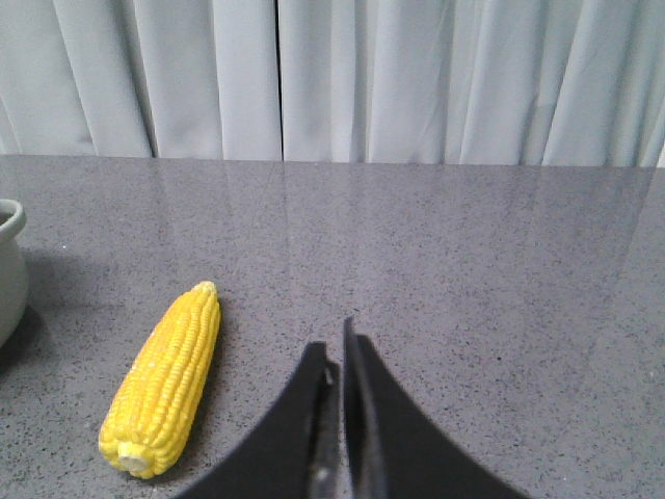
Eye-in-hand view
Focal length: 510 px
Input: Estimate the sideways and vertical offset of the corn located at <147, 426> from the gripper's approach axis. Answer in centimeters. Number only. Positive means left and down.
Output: (+11.1, +13.8)
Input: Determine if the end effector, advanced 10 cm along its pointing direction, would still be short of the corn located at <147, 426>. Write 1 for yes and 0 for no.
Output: 1
